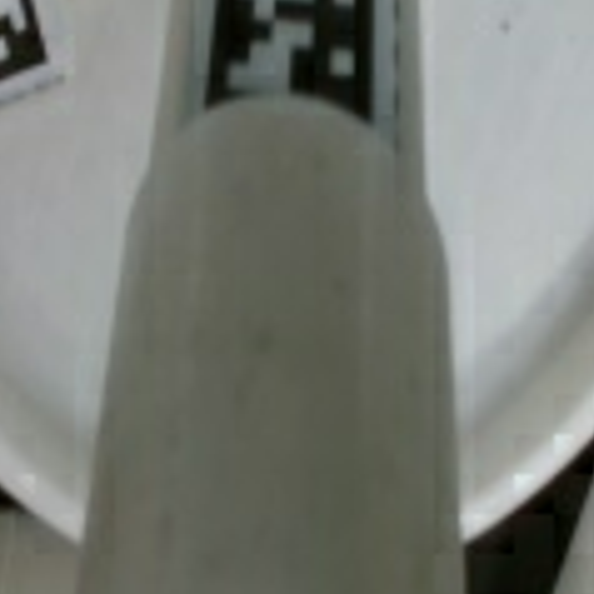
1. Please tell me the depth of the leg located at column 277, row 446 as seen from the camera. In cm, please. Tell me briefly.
7.0cm, roughly.
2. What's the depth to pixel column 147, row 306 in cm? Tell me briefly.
About 8.1cm from the camera.
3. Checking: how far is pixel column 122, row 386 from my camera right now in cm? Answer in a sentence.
It's about 8.0cm away.
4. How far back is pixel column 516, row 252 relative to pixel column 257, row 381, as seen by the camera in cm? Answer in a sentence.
That's about 10.7cm.
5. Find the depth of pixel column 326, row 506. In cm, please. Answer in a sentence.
That's 6.9cm.
